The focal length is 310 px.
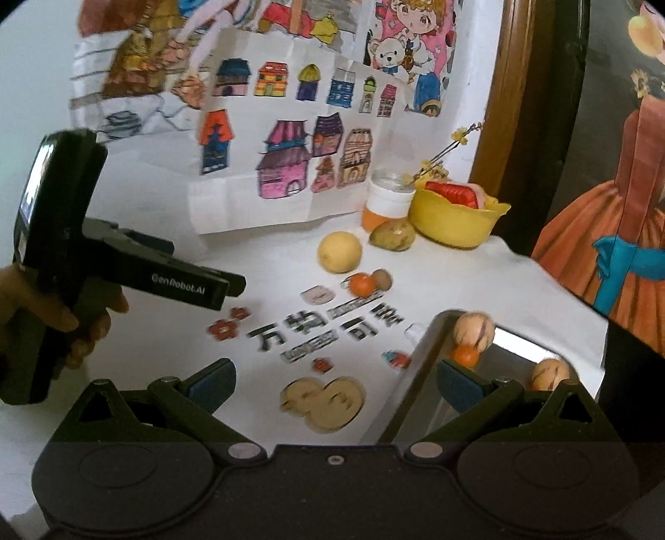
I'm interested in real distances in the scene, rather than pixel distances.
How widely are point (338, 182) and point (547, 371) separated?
1.303 ft

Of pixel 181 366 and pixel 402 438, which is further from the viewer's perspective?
pixel 181 366

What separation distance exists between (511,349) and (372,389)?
194 mm

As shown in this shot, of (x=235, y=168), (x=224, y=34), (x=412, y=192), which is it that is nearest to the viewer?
(x=224, y=34)

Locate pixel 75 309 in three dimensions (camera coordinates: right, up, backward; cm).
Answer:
(-16.0, -1.4, -14.0)

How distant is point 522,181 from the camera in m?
0.702

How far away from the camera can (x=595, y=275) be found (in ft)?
2.093

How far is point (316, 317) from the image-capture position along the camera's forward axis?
0.342 metres

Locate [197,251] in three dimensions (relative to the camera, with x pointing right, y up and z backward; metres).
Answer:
(-0.183, 0.047, -0.382)

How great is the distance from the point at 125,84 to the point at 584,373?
25.23 inches

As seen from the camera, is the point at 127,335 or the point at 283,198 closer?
the point at 127,335

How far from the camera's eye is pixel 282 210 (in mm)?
429

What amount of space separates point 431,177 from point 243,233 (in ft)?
1.150

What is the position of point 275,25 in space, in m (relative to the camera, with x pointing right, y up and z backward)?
(-0.073, 0.319, -0.273)

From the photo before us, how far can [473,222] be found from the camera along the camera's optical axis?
50.0 cm

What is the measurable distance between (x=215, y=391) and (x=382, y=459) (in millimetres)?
75

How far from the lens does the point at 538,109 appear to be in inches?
22.60

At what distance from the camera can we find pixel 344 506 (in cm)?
4.2

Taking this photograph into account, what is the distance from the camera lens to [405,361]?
1.003 feet

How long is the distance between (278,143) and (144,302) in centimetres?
25.7

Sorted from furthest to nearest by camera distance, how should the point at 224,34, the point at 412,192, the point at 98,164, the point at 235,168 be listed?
the point at 412,192 → the point at 235,168 → the point at 224,34 → the point at 98,164

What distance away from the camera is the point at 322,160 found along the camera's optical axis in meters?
0.426

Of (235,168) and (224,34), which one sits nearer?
(224,34)
